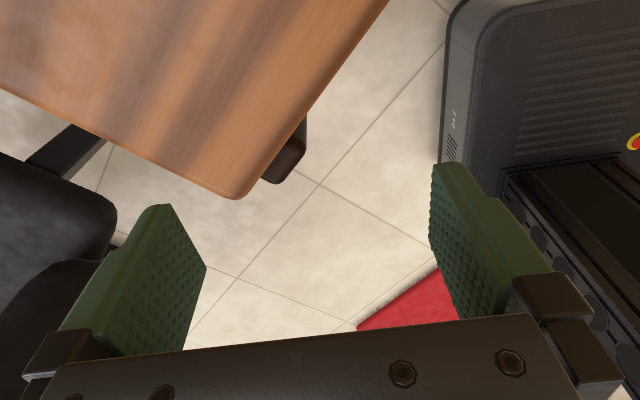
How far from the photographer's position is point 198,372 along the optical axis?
0.063 m

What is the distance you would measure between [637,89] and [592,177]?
0.193 metres

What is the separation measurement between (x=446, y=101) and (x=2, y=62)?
86.2cm

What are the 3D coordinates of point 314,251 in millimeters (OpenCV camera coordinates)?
(-22, 206, 1340)

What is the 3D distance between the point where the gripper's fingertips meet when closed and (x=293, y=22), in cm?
11.7

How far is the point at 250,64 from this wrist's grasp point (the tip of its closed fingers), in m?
0.114

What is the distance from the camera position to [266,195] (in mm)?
1159

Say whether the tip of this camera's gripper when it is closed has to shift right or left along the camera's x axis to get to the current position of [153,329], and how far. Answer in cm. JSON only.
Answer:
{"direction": "left", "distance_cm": 4.6}

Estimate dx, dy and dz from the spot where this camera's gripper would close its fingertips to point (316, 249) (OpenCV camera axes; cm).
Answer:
(-0.9, 18.8, 120.2)

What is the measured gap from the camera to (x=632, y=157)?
800mm

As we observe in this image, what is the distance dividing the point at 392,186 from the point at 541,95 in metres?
0.527

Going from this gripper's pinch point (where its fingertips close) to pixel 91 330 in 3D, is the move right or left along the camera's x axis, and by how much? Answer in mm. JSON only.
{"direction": "left", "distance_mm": 52}

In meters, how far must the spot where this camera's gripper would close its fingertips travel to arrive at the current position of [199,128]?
0.128

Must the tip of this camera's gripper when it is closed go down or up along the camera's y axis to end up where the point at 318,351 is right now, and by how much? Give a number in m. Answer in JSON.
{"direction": "down", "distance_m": 0.020}

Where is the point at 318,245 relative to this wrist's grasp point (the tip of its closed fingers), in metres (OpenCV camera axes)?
(-0.001, 0.170, 1.188)

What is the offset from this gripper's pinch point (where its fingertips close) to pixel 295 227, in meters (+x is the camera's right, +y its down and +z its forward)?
(-0.087, 0.094, 1.125)

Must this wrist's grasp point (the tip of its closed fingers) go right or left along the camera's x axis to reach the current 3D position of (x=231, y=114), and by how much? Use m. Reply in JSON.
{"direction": "left", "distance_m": 0.051}

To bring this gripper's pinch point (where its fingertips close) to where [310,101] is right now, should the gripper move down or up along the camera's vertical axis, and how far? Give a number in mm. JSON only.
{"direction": "up", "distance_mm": 72}

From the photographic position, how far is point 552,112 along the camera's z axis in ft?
2.372

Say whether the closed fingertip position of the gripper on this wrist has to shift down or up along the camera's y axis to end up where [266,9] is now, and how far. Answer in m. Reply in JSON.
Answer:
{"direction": "up", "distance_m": 0.110}
